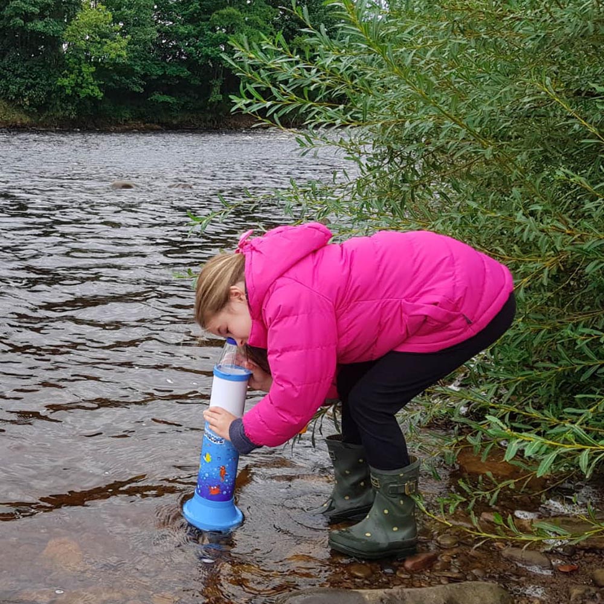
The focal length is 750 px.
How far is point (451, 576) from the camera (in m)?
3.090
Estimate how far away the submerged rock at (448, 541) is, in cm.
334.0
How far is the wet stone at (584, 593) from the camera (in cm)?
290.2
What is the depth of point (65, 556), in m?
3.197
